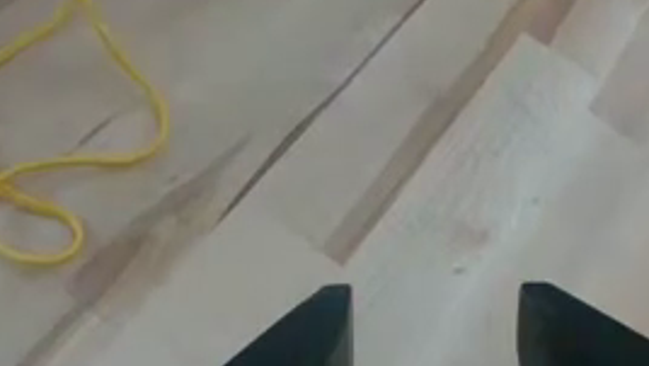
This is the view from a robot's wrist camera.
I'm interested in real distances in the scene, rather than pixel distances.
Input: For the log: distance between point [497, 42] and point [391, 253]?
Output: 12.4cm
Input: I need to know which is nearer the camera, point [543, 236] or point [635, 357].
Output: point [635, 357]
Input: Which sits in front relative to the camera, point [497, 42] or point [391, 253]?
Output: point [391, 253]
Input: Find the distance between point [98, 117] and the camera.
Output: 28.6cm
